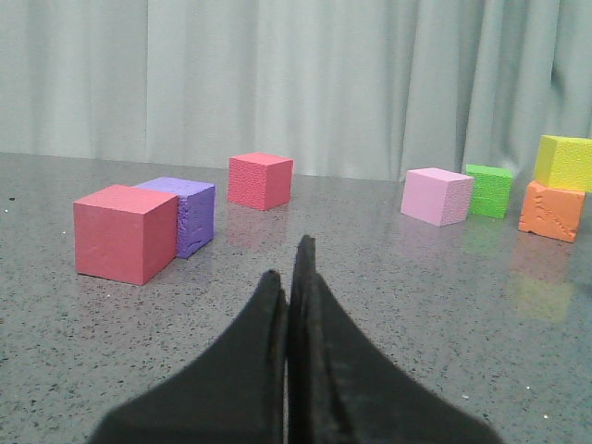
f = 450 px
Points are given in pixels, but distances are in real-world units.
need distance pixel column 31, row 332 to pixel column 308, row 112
57.3 cm.

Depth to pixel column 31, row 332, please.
29.3 cm.

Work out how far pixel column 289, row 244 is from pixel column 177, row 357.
21.0 cm.

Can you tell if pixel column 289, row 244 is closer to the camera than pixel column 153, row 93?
Yes.

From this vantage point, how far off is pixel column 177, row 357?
28.1 cm.

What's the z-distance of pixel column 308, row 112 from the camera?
78.0 cm.

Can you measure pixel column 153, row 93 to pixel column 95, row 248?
45.5 cm.

